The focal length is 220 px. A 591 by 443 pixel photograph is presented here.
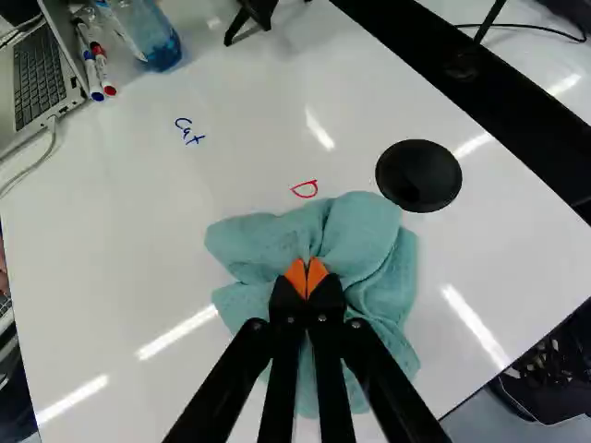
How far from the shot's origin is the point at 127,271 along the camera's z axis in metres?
0.25

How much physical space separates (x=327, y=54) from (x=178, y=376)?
1.401 ft

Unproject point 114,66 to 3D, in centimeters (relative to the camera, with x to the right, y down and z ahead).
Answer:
(-31.8, -27.6, 35.7)

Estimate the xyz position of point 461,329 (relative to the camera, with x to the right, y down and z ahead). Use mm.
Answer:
(136, 86, 189)

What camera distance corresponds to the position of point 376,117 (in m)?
0.27

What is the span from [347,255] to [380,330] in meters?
0.07

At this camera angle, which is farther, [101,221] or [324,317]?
[101,221]

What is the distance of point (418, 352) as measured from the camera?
0.19 meters

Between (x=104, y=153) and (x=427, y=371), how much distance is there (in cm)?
46.4

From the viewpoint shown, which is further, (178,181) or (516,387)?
(516,387)

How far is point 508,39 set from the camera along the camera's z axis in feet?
0.86

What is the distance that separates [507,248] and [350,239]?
149mm

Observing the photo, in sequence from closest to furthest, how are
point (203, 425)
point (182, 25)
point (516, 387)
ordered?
point (203, 425) < point (182, 25) < point (516, 387)

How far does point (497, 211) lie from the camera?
8.49 inches

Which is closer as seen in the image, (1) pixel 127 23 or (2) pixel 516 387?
(1) pixel 127 23

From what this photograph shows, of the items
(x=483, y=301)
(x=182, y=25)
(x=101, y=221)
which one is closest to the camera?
(x=483, y=301)

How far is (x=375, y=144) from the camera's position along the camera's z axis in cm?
25.7

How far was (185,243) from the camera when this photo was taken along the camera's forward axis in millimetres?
252

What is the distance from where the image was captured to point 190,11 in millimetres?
375

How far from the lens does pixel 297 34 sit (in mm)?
323

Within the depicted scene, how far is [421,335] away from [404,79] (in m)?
0.30

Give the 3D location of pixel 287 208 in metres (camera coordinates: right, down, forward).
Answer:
(-0.019, -0.025, 0.249)

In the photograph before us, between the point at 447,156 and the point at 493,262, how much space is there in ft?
0.39
